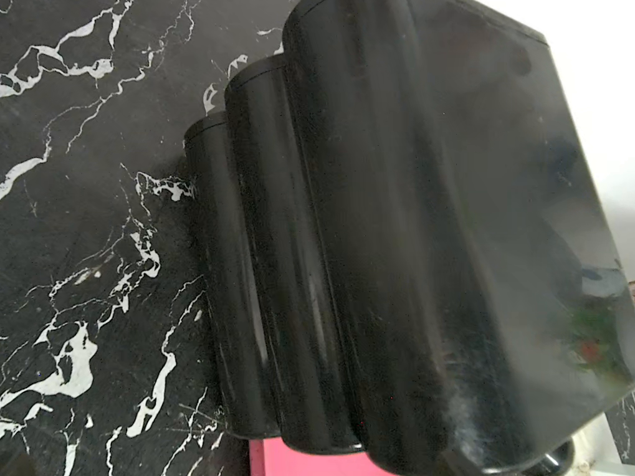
the point at 295,113 camera distance (mm) ... 207
the point at 363,4 depth (mm) ... 180
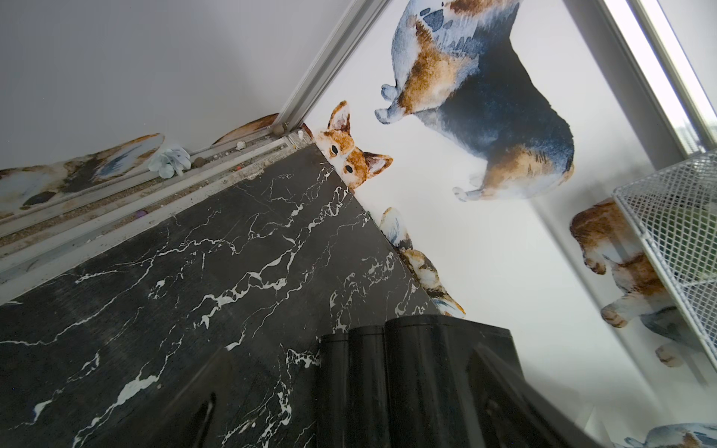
the point at 309,167 camera distance (mm) ... 460
the point at 148,161 depth (mm) ... 316
